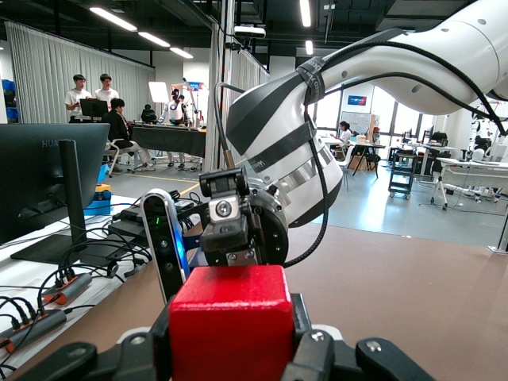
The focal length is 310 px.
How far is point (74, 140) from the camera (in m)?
0.896
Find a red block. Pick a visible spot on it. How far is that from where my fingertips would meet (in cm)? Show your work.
Where the fingertips would meet: at (237, 310), depth ≈ 16.4 cm
Red block: at (232, 325), depth ≈ 11.3 cm
Ahead = object depth - fingertip depth = 11.3 - 16.4 = -5.1 cm
Right of the fingertips ≈ 0.1 cm
Down from the fingertips ≈ -1.4 cm
Distance = sqrt(ahead^2 + right^2 + down^2) = sqrt((-5.1)^2 + 0.1^2 + (-1.4)^2) = 5.3 cm
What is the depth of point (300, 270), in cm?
96.2
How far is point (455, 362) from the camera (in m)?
0.613
